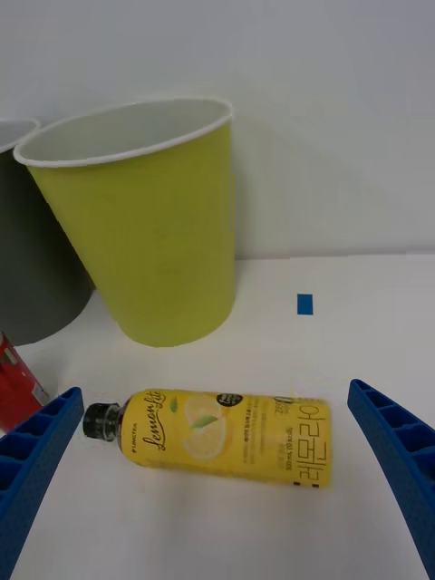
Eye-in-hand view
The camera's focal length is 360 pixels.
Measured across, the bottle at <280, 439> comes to 6 centimeters.
